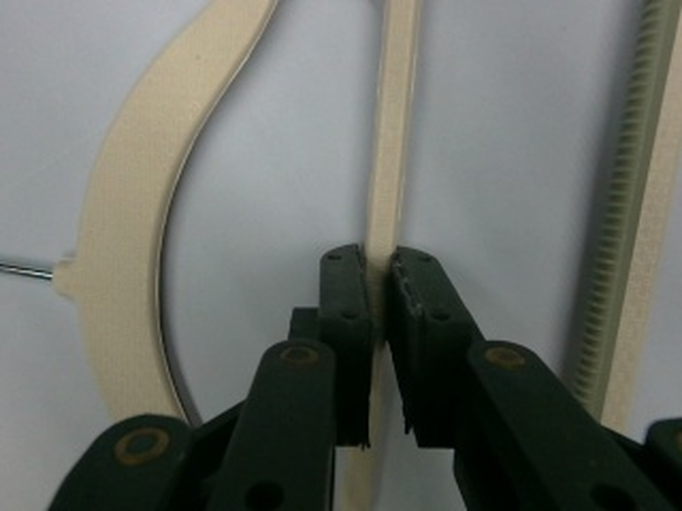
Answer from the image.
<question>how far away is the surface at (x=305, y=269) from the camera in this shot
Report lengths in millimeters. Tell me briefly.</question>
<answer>From where the picture was taken, the surface at (x=305, y=269) is about 108 mm away.</answer>
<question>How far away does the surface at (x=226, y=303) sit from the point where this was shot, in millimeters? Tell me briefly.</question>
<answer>The surface at (x=226, y=303) lies at roughly 109 mm from the camera.</answer>
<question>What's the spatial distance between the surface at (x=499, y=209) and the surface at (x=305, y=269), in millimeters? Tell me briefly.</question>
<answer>The surface at (x=305, y=269) lies at a distance from the surface at (x=499, y=209) of about 46 mm.</answer>
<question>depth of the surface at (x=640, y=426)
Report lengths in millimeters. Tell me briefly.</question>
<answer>The surface at (x=640, y=426) appears at a camera distance of 111 mm.</answer>
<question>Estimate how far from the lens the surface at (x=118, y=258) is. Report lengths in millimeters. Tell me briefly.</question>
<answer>The range from the camera to the surface at (x=118, y=258) is 107 mm.</answer>
